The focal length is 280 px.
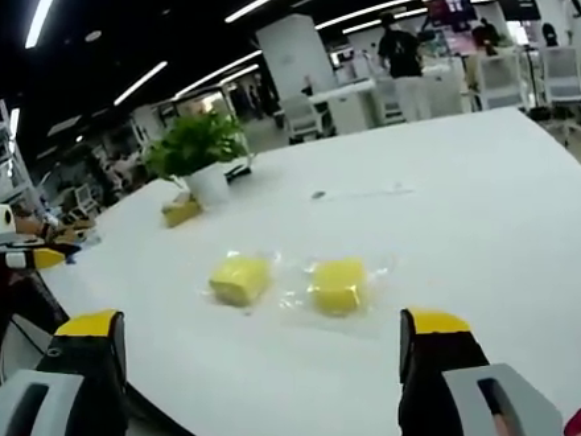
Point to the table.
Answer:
(523, 210)

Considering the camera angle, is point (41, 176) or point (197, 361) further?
point (41, 176)

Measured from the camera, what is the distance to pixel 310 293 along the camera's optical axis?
0.41 meters

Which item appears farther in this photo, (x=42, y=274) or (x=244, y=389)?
(x=42, y=274)

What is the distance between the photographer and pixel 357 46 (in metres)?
4.95

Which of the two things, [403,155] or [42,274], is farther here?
[42,274]

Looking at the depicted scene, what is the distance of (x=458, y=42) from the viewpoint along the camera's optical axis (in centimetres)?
233.0

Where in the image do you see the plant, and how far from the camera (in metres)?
(194,151), 0.860 metres

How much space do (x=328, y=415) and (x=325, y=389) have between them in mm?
34

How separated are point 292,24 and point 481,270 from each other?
231.96 inches

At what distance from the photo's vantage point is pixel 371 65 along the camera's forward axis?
486.7 cm

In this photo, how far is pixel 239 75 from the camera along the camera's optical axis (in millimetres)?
4954

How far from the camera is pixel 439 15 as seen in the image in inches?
87.21

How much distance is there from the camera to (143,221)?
1079 mm

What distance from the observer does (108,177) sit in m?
4.69

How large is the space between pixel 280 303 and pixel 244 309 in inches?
2.34

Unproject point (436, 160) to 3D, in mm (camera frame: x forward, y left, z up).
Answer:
(654, -388, 141)

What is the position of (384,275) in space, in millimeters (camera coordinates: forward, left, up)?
(390, -139, -86)

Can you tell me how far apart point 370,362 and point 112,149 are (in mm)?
5982
